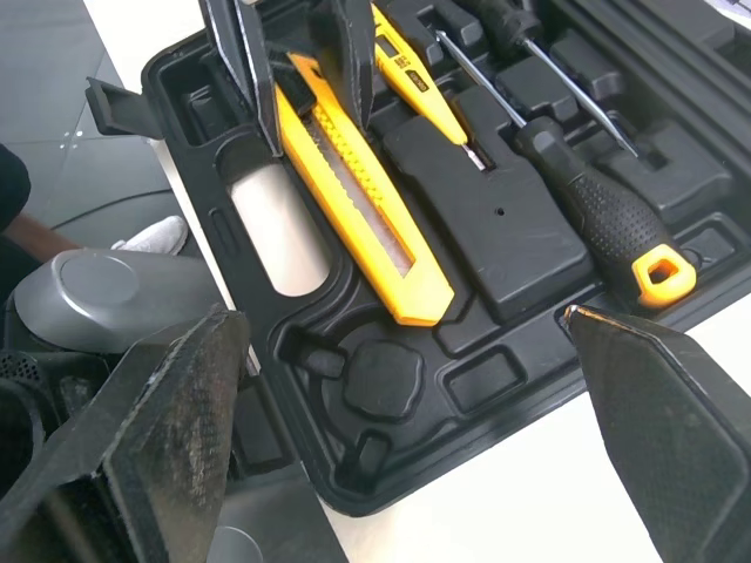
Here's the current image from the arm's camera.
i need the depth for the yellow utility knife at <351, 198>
17.6 centimeters
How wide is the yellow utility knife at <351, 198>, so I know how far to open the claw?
2.8 centimeters
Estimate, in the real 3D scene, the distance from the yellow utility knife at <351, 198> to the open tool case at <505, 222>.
5.9 centimeters
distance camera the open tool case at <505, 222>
17.4 centimeters
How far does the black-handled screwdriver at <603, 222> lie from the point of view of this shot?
16.2 centimeters
